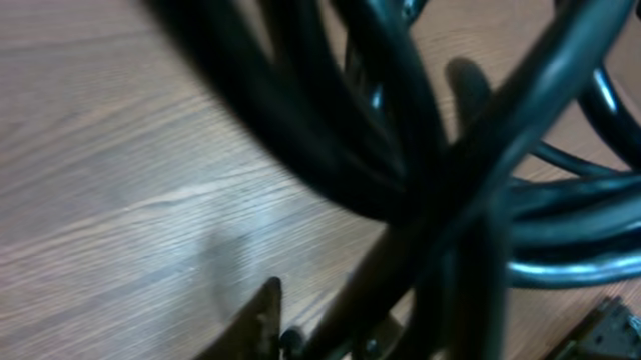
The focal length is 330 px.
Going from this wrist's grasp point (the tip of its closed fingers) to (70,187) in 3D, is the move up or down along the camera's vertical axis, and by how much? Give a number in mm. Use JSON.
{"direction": "up", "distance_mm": 27}

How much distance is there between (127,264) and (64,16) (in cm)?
30.1

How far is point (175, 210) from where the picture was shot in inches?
13.33

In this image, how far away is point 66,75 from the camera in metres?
0.352

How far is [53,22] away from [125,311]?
33.5 centimetres

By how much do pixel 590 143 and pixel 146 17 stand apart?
0.745 meters

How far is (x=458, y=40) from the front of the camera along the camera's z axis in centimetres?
57.4

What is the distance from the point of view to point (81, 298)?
29.0 centimetres

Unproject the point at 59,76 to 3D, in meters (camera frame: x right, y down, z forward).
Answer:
(-0.285, -0.113, 0.350)

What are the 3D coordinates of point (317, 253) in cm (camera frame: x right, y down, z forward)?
(-0.4, 8.3, 36.8)

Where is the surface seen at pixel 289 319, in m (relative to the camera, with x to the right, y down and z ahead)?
(-0.033, 0.144, 0.335)

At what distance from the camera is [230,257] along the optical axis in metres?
0.339

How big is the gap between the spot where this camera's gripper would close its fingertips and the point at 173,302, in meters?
0.270

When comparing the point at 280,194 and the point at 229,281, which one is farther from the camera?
the point at 280,194

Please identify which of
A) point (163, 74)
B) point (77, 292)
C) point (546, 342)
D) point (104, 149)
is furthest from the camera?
point (546, 342)

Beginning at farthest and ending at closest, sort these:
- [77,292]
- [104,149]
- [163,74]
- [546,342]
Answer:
[546,342], [163,74], [104,149], [77,292]

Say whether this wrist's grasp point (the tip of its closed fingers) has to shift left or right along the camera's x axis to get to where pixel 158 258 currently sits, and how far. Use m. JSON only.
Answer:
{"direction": "left", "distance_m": 0.159}

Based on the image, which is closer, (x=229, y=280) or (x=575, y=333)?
(x=229, y=280)

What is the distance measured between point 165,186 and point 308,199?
0.157 m

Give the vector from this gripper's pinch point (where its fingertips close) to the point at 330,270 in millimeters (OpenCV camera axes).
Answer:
(11, 68, 270)

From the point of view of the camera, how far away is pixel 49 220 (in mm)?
302

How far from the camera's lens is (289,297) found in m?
0.343

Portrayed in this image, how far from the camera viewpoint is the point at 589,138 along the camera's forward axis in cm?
59.0

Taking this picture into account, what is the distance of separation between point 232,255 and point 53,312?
0.515ft

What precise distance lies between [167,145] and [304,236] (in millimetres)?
183

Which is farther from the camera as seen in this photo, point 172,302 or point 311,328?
point 311,328

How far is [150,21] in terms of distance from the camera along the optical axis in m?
0.405
